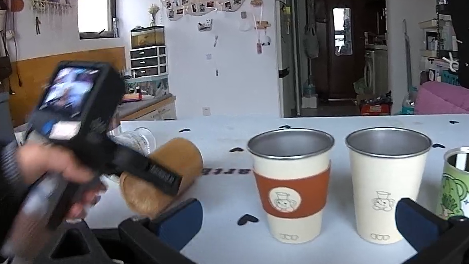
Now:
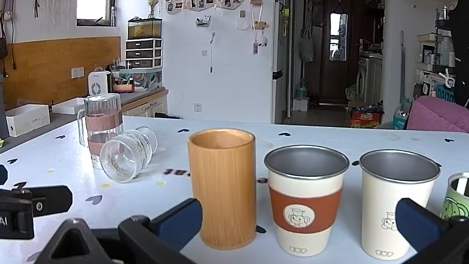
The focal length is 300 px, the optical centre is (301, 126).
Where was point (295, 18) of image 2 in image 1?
[298, 15]
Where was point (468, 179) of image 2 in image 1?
[467, 154]
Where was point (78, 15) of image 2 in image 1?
[80, 29]
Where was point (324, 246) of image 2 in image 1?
[317, 233]
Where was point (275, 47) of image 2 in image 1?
[278, 46]
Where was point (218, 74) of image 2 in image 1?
[223, 77]
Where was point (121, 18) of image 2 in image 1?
[124, 28]
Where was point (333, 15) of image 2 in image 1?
[336, 10]
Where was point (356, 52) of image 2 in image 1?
[362, 46]
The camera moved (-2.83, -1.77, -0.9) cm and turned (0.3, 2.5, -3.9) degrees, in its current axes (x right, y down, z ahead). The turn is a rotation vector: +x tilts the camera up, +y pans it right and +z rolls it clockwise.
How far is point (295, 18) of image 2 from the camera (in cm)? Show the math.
Same point in image 1: (298, 15)
Lens distortion: too large to triangulate
Estimated depth ≈ 402.1 cm
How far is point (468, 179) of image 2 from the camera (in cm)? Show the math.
Same point in image 1: (467, 154)
Lens distortion: too large to triangulate
Estimated depth ≈ 30.4 cm
